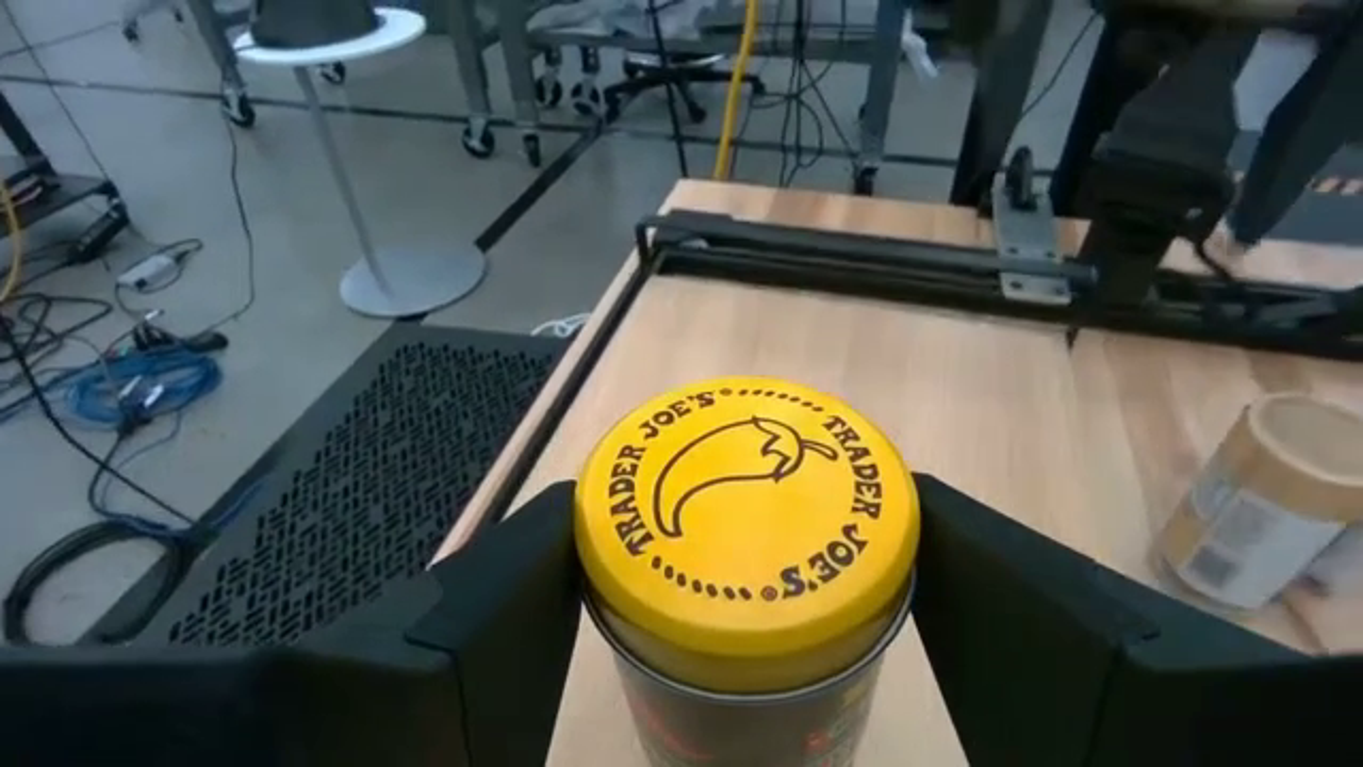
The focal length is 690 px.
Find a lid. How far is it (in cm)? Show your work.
Pixel: (750, 499)
Opposite edges: (576, 533), (918, 533)
Size in the image = 918 − 576 = 342 px
True size ≈ 4.4 cm
Depth = focal length × true size / size in the image = 690 × 4.4 / 342 = 8.9 cm
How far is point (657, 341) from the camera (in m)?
0.31
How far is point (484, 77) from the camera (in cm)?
238.4
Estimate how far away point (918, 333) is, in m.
0.31
